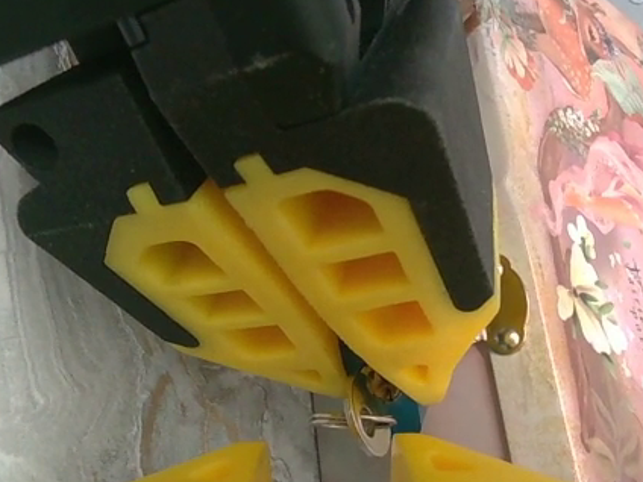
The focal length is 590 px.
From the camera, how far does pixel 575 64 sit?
0.18 meters

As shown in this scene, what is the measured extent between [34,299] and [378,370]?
0.306 ft

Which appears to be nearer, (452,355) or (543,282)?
(452,355)

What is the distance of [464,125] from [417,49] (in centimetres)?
1.1

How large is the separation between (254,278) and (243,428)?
0.10 metres

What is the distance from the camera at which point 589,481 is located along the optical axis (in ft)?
0.38

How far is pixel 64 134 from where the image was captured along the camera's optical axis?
6.6cm

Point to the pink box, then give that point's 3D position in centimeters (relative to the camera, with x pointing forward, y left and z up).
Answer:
(611,226), at (16.3, -8.0, 0.4)

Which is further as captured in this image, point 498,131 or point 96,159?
point 498,131

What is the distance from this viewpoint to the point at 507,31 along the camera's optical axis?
15.6 cm

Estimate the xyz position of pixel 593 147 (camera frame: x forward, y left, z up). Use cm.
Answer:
(17.1, -7.9, 2.7)

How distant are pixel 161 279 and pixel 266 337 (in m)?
0.02

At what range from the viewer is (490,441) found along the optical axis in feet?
0.42

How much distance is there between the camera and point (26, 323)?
0.14 metres

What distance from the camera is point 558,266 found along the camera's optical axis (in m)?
0.13

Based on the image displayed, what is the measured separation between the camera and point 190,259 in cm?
8.3

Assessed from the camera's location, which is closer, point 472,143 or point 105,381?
point 472,143

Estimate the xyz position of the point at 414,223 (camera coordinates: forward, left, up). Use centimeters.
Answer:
(6.6, -1.0, 0.2)
